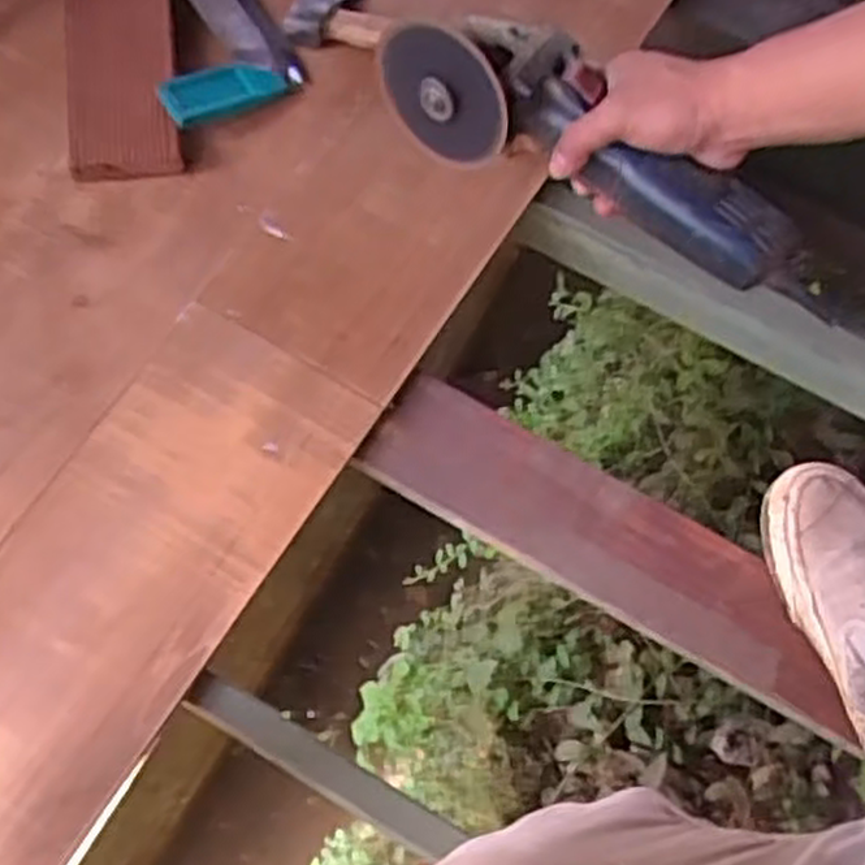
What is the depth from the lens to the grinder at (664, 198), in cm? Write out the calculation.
Edge pixels: (378, 48), (796, 232)
Physical span across the view ≈ 29.7 cm
Span in the image = √((796 − 378)² + (232 − 48)²) = 457 px
Focal length ≈ 980 px
Distance = focal length × physical span / span in the image = 980 × 29.7 / 457 = 63.7 cm
